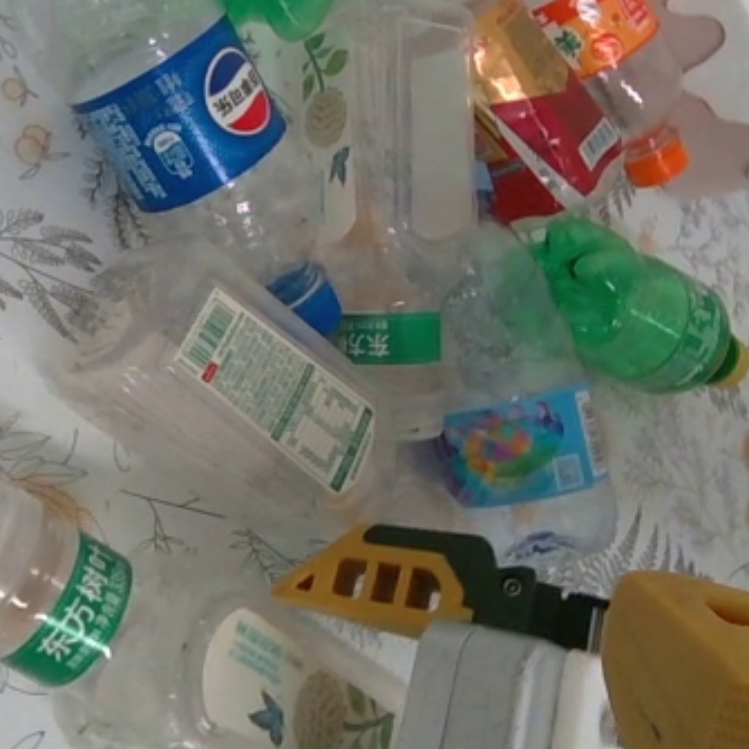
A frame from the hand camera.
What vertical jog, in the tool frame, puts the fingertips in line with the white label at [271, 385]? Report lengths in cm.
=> 6 down
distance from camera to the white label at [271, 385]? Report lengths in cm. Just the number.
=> 26
